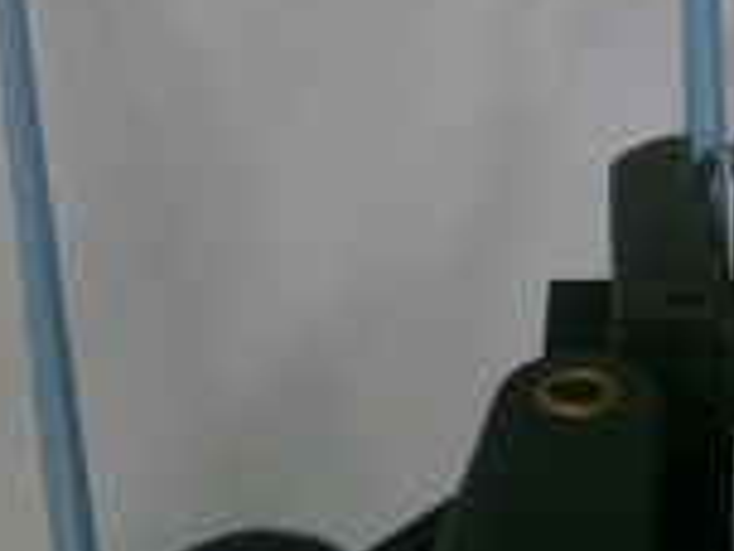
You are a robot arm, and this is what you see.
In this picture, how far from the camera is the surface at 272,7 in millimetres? 179
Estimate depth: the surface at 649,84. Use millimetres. 159
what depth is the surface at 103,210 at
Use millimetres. 175
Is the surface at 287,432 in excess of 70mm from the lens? yep
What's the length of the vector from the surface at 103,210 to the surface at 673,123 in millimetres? 90
